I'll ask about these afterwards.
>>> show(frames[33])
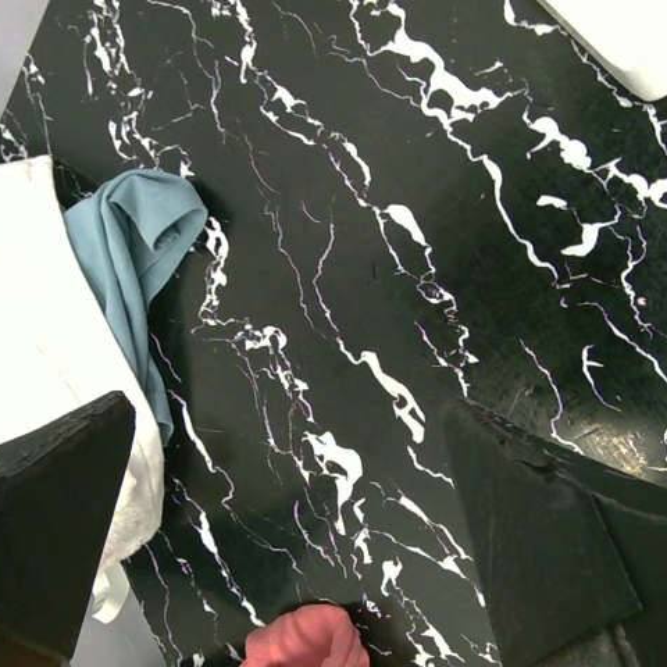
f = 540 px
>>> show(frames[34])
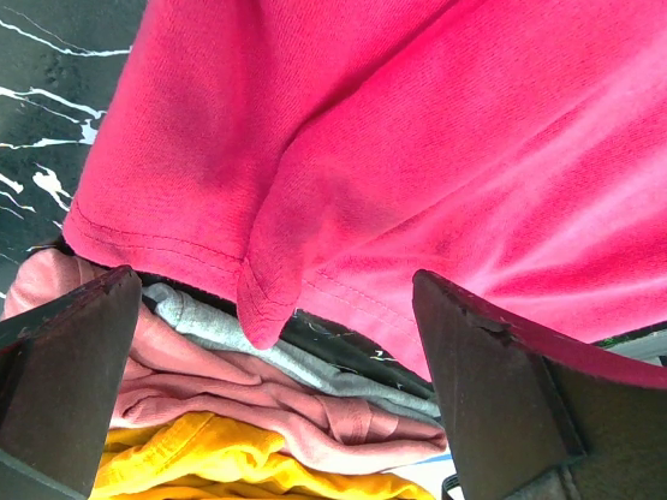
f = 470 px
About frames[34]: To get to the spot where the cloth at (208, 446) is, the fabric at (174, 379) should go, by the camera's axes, 0.7 inches to the right, 0.9 inches down and 0.5 inches back.
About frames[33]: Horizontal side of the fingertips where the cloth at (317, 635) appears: right
